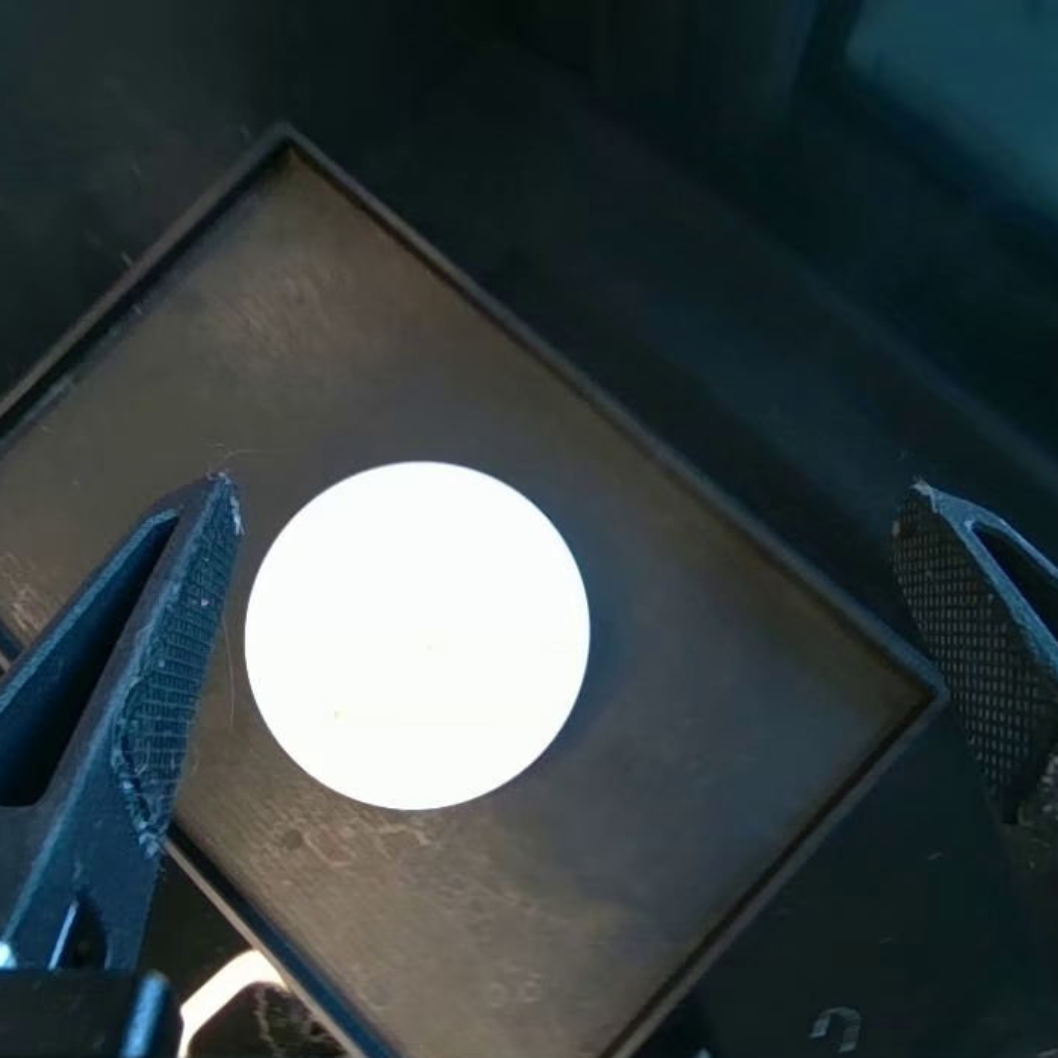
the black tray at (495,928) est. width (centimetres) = 25.2
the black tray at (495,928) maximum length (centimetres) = 37.3
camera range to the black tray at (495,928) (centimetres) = 37.0
